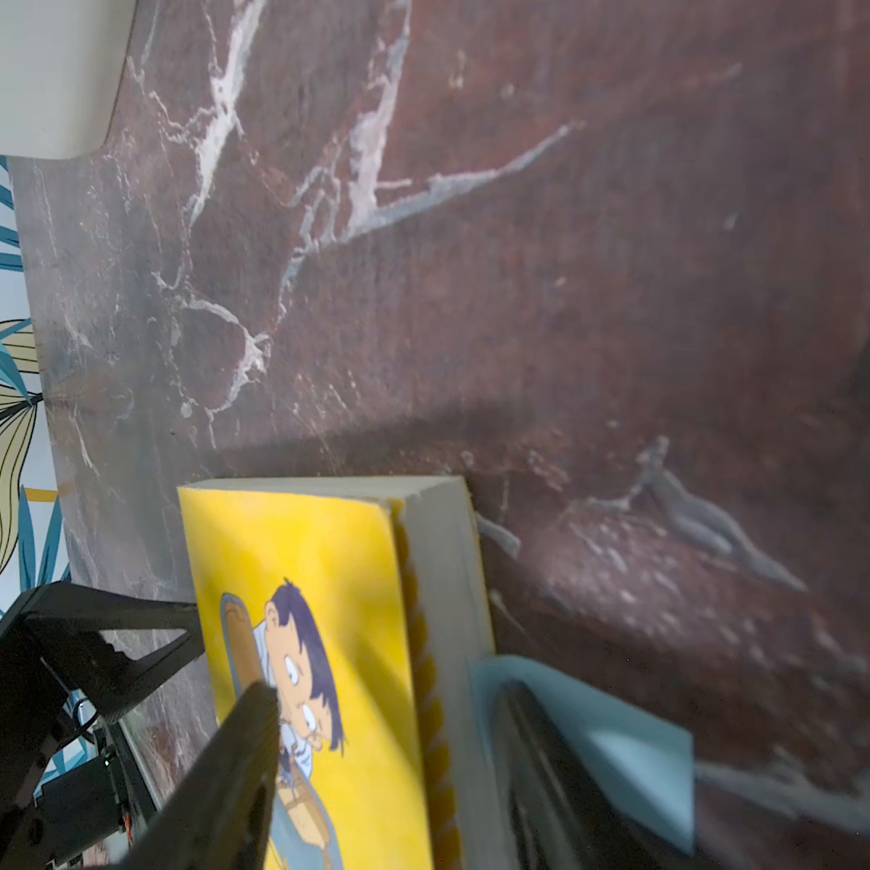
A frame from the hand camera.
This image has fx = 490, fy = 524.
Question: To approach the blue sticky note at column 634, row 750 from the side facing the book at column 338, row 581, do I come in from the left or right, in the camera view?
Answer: left

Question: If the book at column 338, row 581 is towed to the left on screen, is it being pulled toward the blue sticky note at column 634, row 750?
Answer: no

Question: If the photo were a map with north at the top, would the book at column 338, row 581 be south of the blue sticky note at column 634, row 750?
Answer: no

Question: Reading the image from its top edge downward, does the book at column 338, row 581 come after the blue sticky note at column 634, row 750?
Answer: no

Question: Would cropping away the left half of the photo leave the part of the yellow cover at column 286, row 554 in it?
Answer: no

